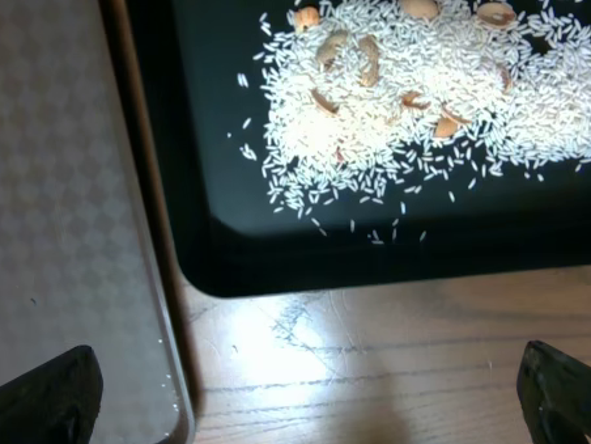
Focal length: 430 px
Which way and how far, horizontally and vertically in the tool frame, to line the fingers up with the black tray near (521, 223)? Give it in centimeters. 12.9 cm to the right, 3.1 cm down
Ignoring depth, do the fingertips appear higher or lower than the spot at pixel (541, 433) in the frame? higher
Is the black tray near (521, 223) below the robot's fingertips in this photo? no
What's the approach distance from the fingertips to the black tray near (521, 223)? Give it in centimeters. 15.6 cm
